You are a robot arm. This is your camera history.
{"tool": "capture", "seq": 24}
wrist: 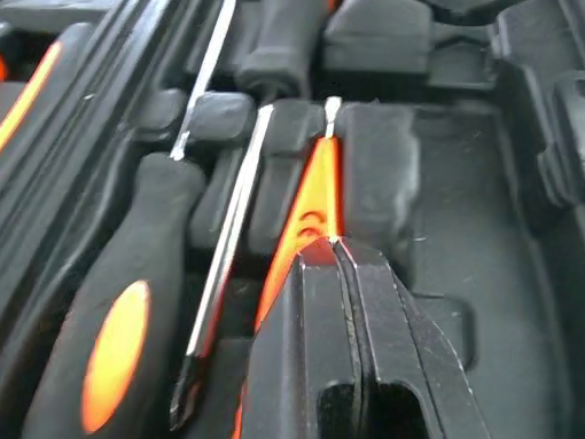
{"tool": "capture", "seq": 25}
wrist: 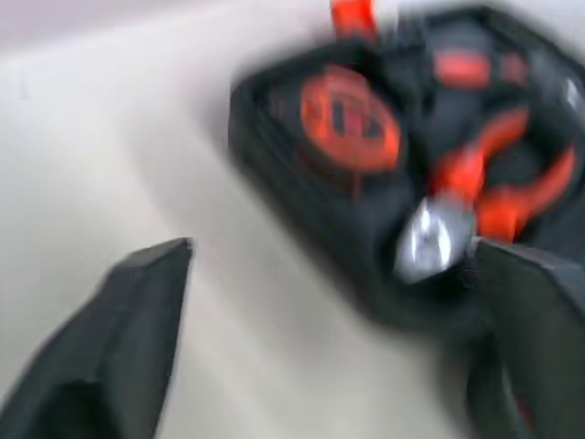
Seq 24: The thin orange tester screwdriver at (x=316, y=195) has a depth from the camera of 113 mm.
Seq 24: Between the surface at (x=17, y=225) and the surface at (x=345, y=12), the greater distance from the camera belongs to the surface at (x=345, y=12).
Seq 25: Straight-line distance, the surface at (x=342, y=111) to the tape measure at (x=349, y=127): 9 mm.
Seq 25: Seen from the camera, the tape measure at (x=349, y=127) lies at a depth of 189 mm.
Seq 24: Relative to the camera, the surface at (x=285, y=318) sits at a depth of 68 mm.
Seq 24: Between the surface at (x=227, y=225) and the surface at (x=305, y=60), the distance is 59 mm.
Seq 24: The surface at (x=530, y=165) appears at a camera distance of 125 mm.
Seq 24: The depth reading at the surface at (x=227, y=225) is 113 mm.
